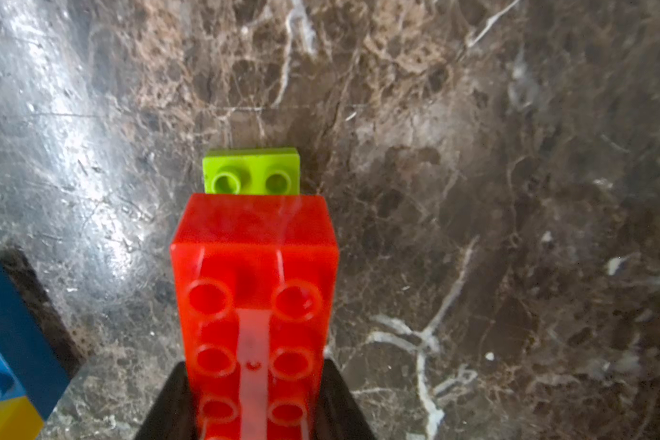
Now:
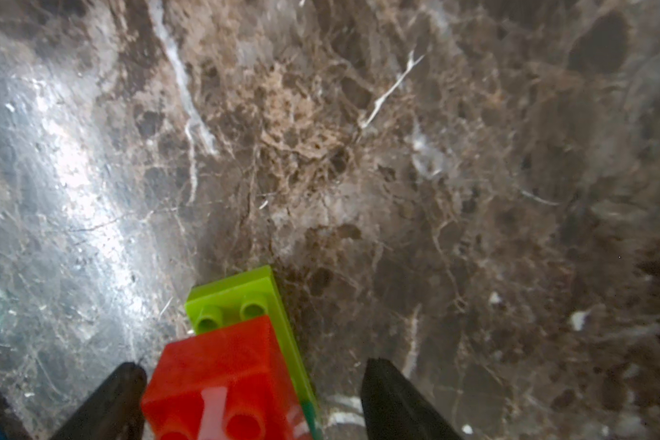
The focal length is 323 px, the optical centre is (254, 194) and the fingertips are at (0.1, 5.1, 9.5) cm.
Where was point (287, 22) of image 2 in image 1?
out of view
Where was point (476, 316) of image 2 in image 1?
[526, 252]
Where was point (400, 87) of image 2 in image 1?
[516, 7]
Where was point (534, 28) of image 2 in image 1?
out of view
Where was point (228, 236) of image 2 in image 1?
[308, 145]
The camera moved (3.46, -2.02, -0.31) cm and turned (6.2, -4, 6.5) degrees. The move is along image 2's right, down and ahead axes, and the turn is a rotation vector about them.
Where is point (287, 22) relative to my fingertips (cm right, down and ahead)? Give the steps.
Match in image 1: out of view, so can't triangulate
Depth by eye ≈ 9.8 cm
Right of the camera ≈ 1.0 cm
Down from the camera ≈ -4.9 cm
Offset = (right, down, depth) - fingertips = (1.0, -4.9, 9.8) - (0.1, 5.1, 9.5) = (0.9, -10.0, 0.3) cm
Between the fingers? no
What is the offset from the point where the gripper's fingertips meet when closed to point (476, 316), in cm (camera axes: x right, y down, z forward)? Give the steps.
Match in image 1: (526, 252)
Lens distortion: small
Corrected for the turn = (526, 252) rotated by (-6.2, 4, -6.5) degrees = (581, 258)
Shift in x = 581 - 476 = 105 px
Pixels from centre = 581 - 254 = 327 px
Depth = (focal length * move right - pixels from centre * move ahead) / shift = (323 * 3.46 - 327 * (-0.31)) / 105 = (1117.58 - (-101.37)) / 105 = 1218.95 / 105 = 11.6 cm
Right of the camera ≈ 8.0 cm
Down from the camera ≈ 4.1 cm
Offset = (right, down, depth) - fingertips = (8.0, 4.1, 11.6) - (0.1, 5.1, 9.5) = (7.9, -1.0, 2.1) cm
Between the fingers? no
